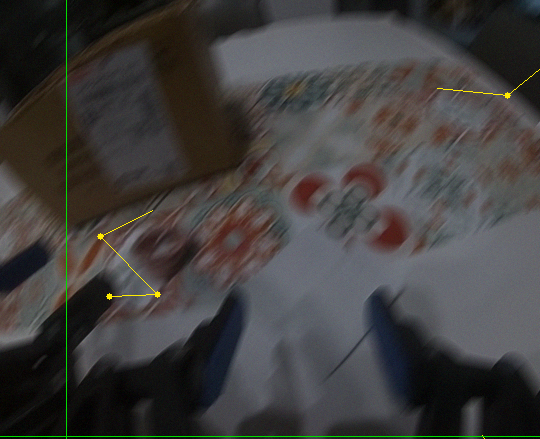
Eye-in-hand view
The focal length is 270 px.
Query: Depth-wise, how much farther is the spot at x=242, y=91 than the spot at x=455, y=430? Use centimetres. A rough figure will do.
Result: Approx. 30 centimeters.
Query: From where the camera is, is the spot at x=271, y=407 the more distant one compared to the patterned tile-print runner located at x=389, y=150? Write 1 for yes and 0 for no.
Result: 0
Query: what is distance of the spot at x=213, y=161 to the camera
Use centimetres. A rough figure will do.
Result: Approx. 24 centimeters.
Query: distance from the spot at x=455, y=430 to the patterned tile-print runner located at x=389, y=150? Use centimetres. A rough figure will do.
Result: Approx. 23 centimeters.
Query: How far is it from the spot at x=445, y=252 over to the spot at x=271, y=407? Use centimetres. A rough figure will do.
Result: Approx. 16 centimeters.
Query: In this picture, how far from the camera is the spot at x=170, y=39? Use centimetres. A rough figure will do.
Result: Approx. 14 centimeters.
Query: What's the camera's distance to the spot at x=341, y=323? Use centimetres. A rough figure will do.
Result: Approx. 16 centimeters.
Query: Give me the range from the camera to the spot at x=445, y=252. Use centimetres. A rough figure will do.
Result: Approx. 17 centimeters.
